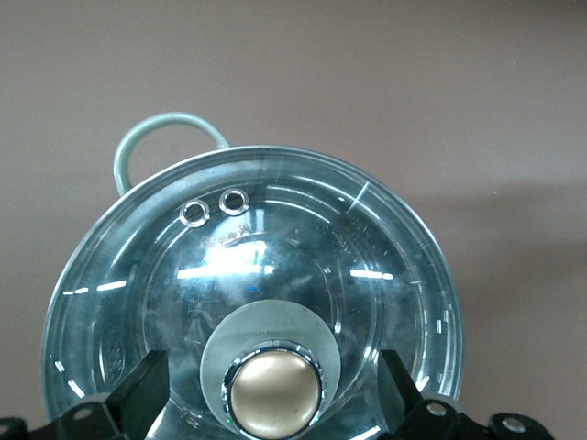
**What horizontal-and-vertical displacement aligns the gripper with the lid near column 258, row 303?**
left by 9mm, then up by 21mm

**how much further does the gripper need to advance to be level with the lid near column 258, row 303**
15mm

